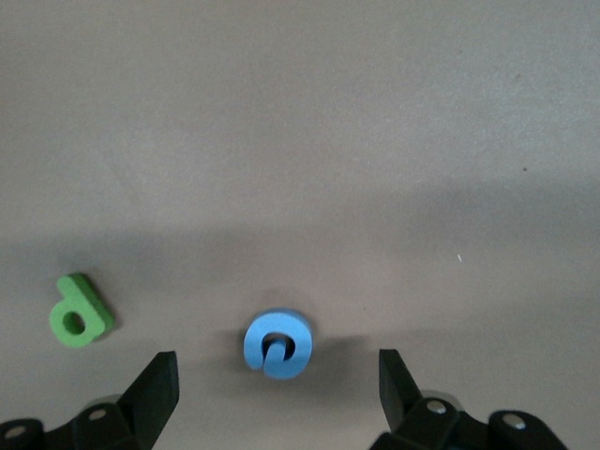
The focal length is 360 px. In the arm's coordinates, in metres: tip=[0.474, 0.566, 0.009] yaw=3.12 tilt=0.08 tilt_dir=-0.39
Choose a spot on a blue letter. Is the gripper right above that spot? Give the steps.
Blue letter: at (277, 345)
Going straight down, the gripper lands at: (278, 356)
Error right in the picture ≈ -0.001 m
Error up in the picture ≈ 0.006 m
Picture right, in the arm's axes = (cos(yaw), sin(yaw)) = (cos(3.12), sin(3.12)) = (-1.000, 0.022)
Picture up, in the arm's axes = (-sin(yaw), cos(yaw)) = (-0.022, -1.000)
Move = error right × picture right + error up × picture up = -0.001 × (-1.000, 0.022) + 0.006 × (-0.022, -1.000) = (0.001, -0.006) m
Target = tip + move = (0.474, 0.566) + (0.001, -0.006) = (0.475, 0.560) m
Length of the move = √(0.001² + (-0.006)²) = 0.006 m
Lined up (within 0.02 m)? 0.006 < 0.02, so yes
